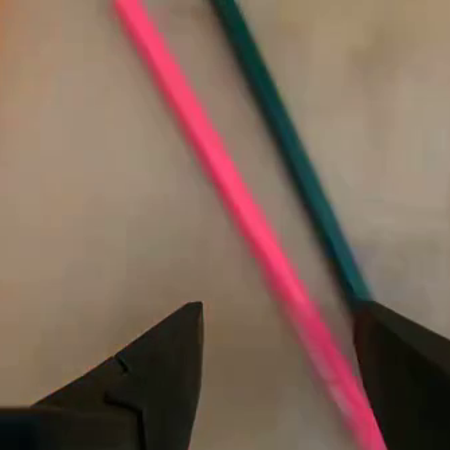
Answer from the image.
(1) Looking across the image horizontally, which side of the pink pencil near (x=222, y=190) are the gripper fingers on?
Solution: Right.
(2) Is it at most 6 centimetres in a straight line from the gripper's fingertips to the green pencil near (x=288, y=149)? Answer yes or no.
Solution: Yes.
